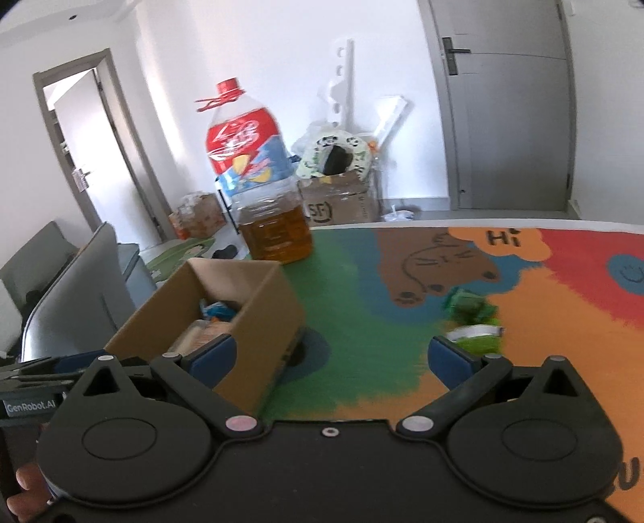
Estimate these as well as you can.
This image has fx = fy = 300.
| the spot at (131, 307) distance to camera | 1.9ft |
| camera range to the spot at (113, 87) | 5.7ft |
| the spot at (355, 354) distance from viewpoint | 1.0ft |
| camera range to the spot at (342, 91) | 5.0ft |
